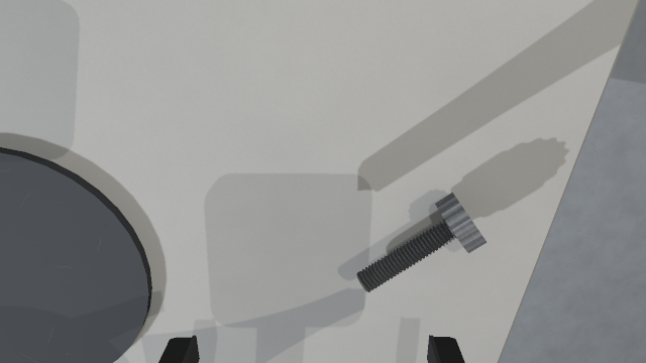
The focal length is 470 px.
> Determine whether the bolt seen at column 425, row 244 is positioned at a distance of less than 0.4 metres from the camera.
Yes.
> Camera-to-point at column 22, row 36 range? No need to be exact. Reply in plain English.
The depth is 0.14 metres.
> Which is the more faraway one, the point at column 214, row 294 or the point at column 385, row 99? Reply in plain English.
The point at column 214, row 294 is further.
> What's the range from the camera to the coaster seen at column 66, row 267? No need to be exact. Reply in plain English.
Roughly 0.16 metres.
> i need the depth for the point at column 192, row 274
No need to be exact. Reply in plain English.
0.17 metres, roughly.
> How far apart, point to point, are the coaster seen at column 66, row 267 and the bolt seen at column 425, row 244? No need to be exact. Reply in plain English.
My estimate is 0.12 metres.
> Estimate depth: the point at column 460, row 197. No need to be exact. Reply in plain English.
0.16 metres.
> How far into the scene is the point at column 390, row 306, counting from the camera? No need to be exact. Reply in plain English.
The point at column 390, row 306 sits about 0.18 metres away.
